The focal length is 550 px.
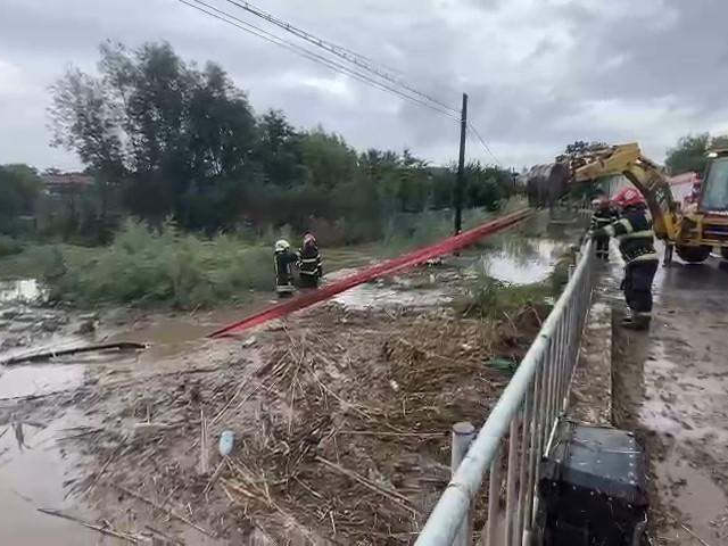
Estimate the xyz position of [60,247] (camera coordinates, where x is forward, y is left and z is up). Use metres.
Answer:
(15.71, 8.54, 0.72)

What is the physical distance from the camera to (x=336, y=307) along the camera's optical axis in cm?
926

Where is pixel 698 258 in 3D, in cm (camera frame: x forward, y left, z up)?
(1232, -770, 33)

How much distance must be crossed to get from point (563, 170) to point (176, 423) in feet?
22.9

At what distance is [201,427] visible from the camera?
4.69 meters

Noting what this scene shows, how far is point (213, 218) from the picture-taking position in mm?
23780

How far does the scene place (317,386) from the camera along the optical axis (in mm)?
5090

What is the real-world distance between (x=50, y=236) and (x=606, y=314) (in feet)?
64.8

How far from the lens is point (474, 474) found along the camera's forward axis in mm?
1268

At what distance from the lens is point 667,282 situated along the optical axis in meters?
10.1

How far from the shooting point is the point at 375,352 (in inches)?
235

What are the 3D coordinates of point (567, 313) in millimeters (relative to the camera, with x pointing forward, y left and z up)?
(3426, -1288, -256)

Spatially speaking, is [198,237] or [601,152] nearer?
[601,152]

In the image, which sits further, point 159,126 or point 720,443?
point 159,126

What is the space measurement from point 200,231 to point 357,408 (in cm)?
1881

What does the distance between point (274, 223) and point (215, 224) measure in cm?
249

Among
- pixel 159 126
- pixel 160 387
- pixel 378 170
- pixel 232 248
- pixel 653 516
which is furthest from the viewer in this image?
pixel 378 170

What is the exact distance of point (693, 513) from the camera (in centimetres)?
287

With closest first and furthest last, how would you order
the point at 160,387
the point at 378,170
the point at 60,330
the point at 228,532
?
1. the point at 228,532
2. the point at 160,387
3. the point at 60,330
4. the point at 378,170

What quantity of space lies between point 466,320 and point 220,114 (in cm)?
2161

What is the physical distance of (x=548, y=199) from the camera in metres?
8.93

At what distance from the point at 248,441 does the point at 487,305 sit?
153 inches

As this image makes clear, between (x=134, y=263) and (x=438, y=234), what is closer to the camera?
(x=134, y=263)
